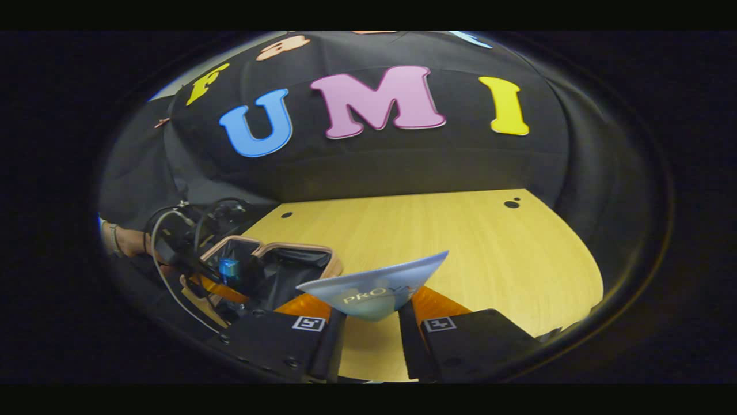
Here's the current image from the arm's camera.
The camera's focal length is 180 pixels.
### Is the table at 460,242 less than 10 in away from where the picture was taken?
no

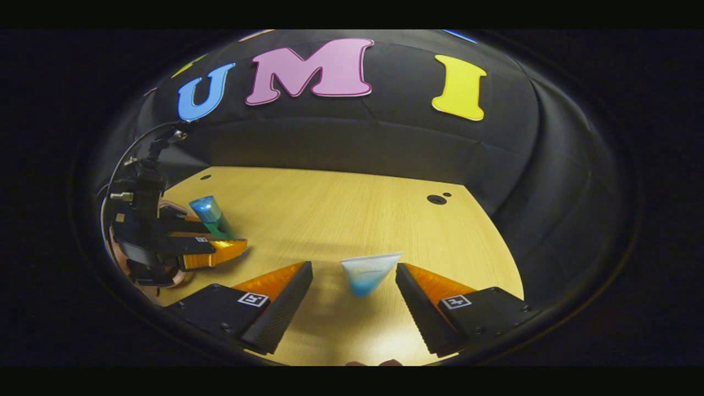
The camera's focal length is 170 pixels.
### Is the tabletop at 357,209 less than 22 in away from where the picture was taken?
yes

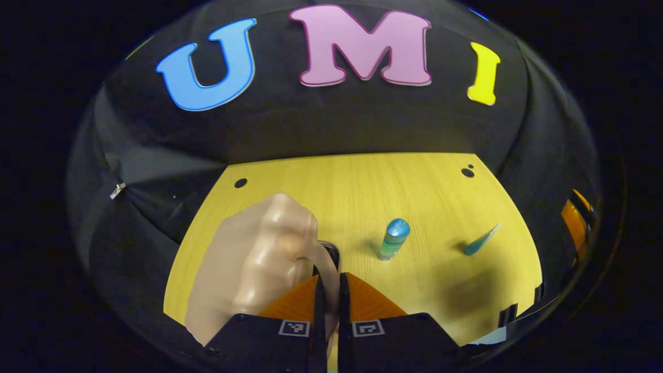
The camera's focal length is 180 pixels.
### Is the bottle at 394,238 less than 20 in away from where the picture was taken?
yes

